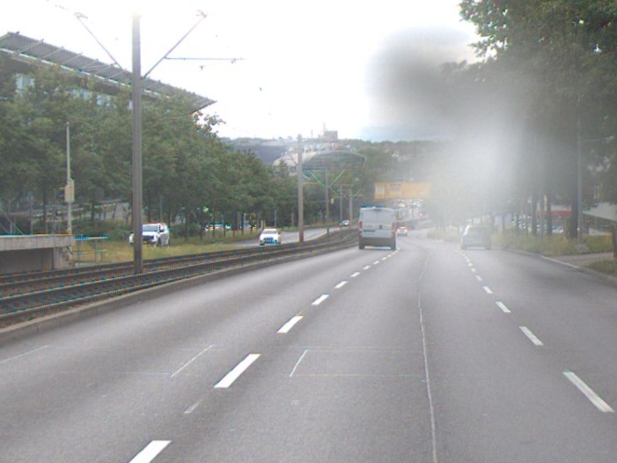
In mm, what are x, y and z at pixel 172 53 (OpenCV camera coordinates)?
(-3942, -4970, 41857)

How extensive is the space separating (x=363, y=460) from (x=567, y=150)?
5691cm

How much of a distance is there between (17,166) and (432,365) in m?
66.8

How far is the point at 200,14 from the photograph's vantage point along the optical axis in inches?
1644

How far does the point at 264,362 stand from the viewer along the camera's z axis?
14744 mm

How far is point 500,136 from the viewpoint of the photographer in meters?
74.9

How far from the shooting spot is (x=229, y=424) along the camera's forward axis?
33.9ft

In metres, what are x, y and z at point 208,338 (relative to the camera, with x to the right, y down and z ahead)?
(-1.21, 1.24, 17.45)

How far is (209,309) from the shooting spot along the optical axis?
22568 mm

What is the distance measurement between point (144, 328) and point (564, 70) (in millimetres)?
17146

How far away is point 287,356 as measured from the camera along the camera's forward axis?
15162 millimetres

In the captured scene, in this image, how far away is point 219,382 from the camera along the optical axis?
42.4 ft

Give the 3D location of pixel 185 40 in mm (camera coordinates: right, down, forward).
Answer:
(-3580, -5329, 41804)

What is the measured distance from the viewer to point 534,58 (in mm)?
36016

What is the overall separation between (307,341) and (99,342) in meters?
2.42

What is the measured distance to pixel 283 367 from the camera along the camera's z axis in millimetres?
14293
